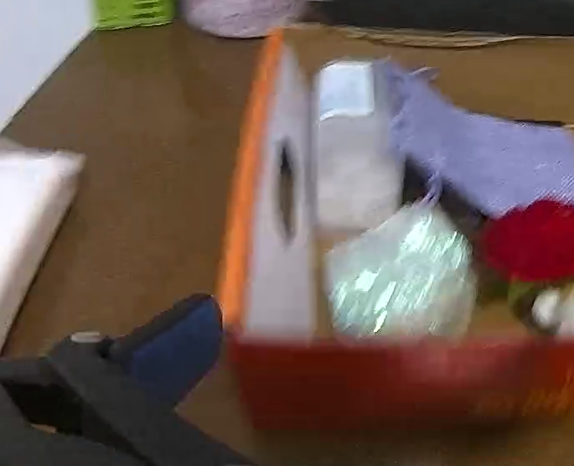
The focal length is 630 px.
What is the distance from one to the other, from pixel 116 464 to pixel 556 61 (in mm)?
369

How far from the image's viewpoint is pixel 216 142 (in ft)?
1.304

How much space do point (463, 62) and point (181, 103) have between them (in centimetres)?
19.7

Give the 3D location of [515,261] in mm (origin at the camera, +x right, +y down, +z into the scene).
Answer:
(97, 13, 255)

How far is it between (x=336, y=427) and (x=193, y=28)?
0.389 m

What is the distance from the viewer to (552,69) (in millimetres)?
360

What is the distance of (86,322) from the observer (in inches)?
11.61

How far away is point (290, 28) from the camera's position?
0.359 metres

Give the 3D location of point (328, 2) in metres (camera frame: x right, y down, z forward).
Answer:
(0.032, -0.204, 0.532)

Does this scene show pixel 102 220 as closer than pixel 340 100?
No

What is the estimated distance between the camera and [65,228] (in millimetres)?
344

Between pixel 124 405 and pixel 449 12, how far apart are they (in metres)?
0.440

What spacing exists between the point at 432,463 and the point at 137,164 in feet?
0.823

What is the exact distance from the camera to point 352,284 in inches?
9.78

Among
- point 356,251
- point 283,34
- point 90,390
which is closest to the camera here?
point 90,390

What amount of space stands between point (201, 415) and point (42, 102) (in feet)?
0.968

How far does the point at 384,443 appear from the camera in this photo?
24.0 cm

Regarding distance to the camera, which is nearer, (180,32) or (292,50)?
(292,50)

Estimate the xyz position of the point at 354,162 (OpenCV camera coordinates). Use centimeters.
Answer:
(3.2, -3.4, 29.6)

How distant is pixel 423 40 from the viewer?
0.356 metres

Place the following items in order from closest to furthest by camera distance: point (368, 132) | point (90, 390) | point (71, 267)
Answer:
point (90, 390) < point (368, 132) < point (71, 267)

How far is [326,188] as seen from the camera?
0.302 m

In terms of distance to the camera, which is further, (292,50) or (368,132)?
(292,50)
